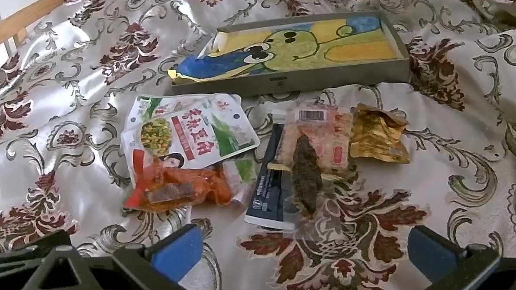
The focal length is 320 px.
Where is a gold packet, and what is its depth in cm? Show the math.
Position in the image: (377, 134)
Opposite edges: (352, 130), (401, 136)
Span in the image = sqrt((401 - 352)**2 + (136 - 130)**2) = 49 px
True span ~ 5.9 cm
Depth = focal length * true span / span in the image = 320 * 5.9 / 49 = 38.5 cm
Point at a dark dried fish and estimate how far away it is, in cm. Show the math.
Position in the image: (308, 172)
Opposite edges: (290, 178), (321, 173)
Span in the image = sqrt((321 - 290)**2 + (178 - 173)**2) = 31 px
True span ~ 2.9 cm
Depth = focal length * true span / span in the image = 320 * 2.9 / 31 = 29.9 cm
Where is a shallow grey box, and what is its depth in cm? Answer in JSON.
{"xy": [336, 77], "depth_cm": 43.5}
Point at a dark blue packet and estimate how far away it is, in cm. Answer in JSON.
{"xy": [268, 191], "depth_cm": 31.1}
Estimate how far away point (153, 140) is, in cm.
36.3
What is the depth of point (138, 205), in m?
0.307
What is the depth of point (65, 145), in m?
0.359
